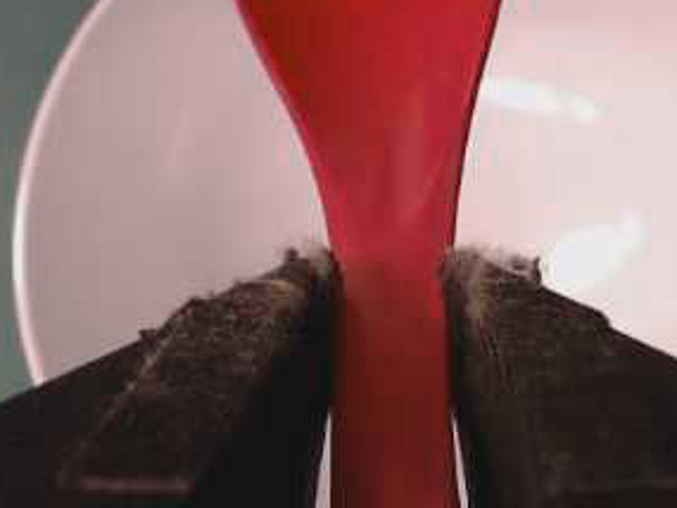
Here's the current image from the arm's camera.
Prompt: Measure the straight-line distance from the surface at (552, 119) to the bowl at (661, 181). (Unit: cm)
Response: They're about 3.1 cm apart.

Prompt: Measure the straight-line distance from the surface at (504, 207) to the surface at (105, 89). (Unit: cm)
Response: They're about 9.0 cm apart.

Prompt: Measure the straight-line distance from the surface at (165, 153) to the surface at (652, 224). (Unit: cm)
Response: They're about 10.2 cm apart.

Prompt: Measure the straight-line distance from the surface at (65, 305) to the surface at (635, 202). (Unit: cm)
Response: They're about 11.9 cm apart.

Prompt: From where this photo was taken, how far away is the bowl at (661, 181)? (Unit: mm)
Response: Around 316 mm.

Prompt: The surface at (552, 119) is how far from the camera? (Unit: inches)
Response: The depth is 13.1 in.

